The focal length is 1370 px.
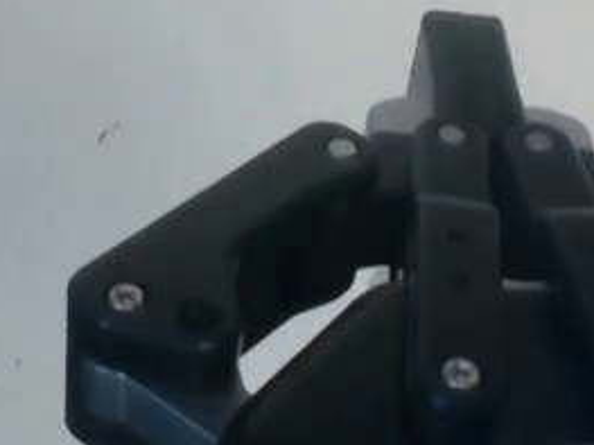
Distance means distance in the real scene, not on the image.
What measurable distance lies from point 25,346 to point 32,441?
0.077m

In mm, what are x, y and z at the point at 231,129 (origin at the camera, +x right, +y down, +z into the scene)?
(-31, -44, 657)

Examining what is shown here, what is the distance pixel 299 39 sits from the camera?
0.624 metres

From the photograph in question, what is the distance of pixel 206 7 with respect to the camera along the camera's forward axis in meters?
0.613

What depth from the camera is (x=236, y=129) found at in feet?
2.154

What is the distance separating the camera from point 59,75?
638mm

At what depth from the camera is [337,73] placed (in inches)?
25.04

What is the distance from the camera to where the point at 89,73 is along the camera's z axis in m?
0.637

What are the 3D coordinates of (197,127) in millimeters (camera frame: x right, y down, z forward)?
(-47, -45, 656)

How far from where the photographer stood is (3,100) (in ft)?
2.120

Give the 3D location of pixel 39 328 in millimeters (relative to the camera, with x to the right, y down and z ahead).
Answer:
(-140, 58, 741)

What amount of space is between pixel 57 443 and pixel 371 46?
1.057ft

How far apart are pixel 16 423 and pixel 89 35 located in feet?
0.883

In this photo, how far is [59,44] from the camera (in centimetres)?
62.6

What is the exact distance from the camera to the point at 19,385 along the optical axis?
2.524 feet
